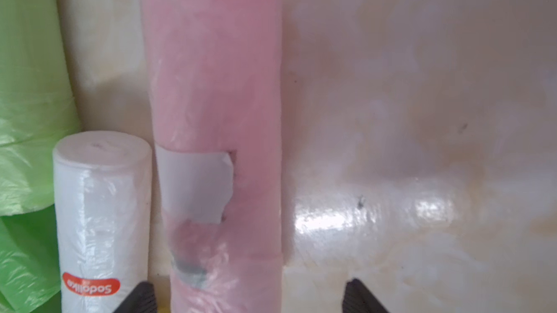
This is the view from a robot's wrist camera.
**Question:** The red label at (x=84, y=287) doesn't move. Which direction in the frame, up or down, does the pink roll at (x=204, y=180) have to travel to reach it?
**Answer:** Down.

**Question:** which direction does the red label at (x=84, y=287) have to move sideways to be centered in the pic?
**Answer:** Right.

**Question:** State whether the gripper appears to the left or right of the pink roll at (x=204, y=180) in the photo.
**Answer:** Right.

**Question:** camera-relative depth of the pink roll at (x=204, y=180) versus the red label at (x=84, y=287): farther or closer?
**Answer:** Closer.

